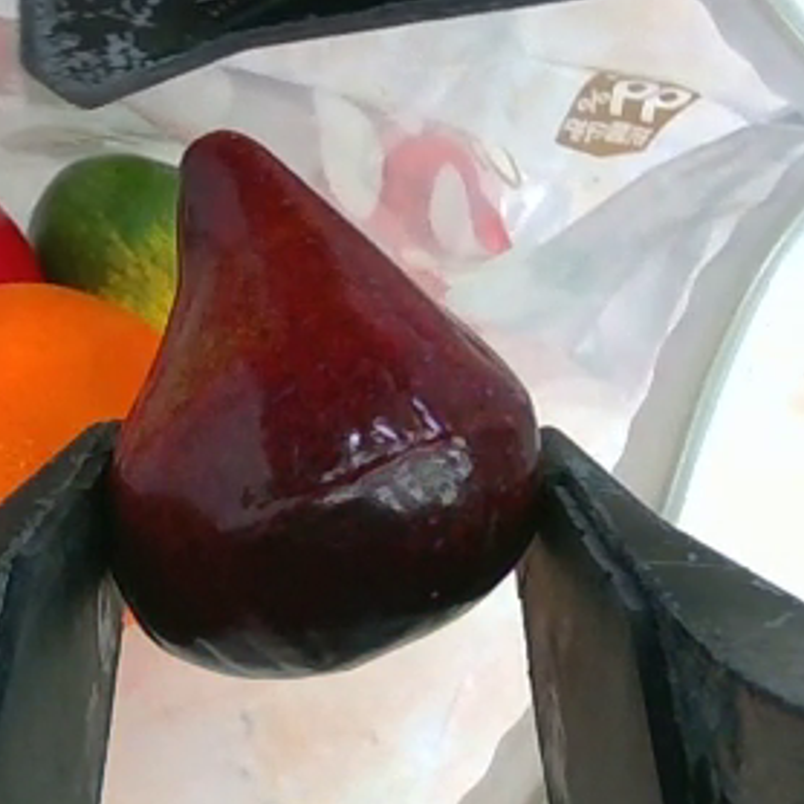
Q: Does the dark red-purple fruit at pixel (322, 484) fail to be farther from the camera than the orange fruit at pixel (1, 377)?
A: yes
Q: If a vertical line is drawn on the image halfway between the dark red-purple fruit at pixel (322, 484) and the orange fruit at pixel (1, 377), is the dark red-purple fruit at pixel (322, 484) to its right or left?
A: right
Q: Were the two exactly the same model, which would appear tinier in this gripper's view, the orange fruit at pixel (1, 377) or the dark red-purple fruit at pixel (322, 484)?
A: the orange fruit
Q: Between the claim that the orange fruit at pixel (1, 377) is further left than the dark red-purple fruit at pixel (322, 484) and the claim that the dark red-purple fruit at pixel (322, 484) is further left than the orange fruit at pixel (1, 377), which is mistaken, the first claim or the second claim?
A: the second claim
